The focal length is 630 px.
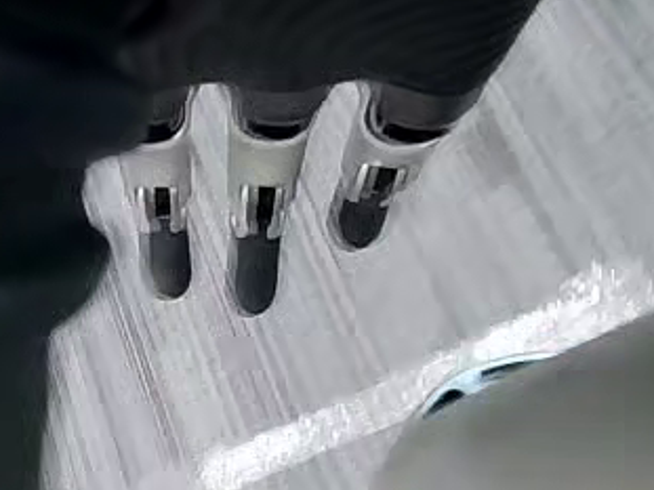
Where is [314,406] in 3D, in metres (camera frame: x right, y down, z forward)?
(-0.010, 0.145, 0.561)

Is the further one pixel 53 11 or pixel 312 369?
pixel 312 369

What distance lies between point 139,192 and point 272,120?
0.032 metres

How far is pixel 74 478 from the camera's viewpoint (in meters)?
0.631

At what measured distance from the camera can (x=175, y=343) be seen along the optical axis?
625 mm

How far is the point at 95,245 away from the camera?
61 millimetres

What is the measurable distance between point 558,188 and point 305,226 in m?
0.205

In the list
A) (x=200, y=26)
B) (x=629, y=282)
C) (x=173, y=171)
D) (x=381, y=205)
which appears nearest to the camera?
(x=200, y=26)

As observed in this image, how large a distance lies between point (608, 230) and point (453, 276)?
0.369ft

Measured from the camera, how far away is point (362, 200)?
6.27 inches

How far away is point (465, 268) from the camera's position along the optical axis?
0.549 m

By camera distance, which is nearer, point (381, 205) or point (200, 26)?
point (200, 26)

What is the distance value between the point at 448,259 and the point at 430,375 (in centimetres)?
9.7

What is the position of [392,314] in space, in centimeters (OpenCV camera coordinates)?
(5.4, 6.1, 55.7)

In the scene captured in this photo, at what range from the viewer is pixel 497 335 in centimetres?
52.8

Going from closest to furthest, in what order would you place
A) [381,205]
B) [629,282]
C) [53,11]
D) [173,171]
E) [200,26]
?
[53,11] < [200,26] < [173,171] < [381,205] < [629,282]

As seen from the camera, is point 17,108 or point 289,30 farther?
point 289,30

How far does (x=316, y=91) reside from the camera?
0.373 ft

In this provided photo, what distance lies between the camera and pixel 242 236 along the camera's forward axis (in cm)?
16.9

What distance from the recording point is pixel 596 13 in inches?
22.59

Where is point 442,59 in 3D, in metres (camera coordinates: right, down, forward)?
(0.014, -0.024, 0.092)

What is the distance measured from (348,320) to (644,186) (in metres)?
0.239
